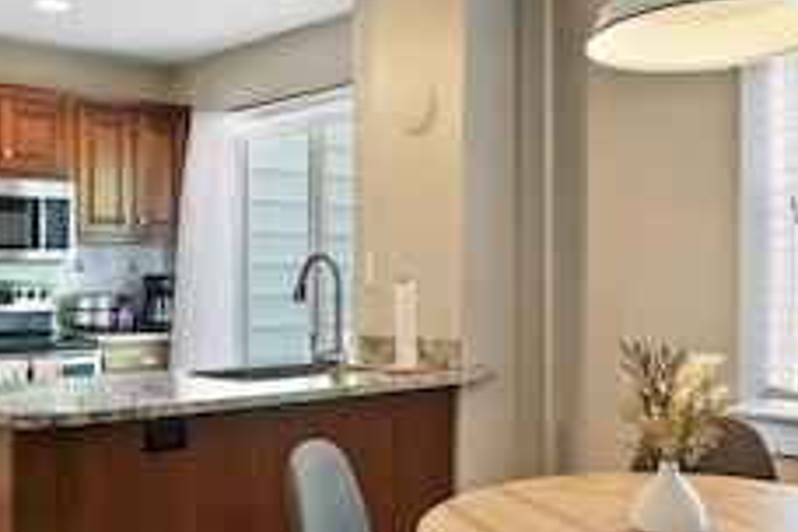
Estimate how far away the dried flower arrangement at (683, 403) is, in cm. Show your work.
Edges: (658, 340), (658, 466)
Actual span ≈ 23.5 cm
Apparent span = 466 - 340 = 126 px
Focal length ≈ 980 px
Distance from the camera = focal length * actual span / apparent span = 980 * 23.5 / 126 = 182.8 cm
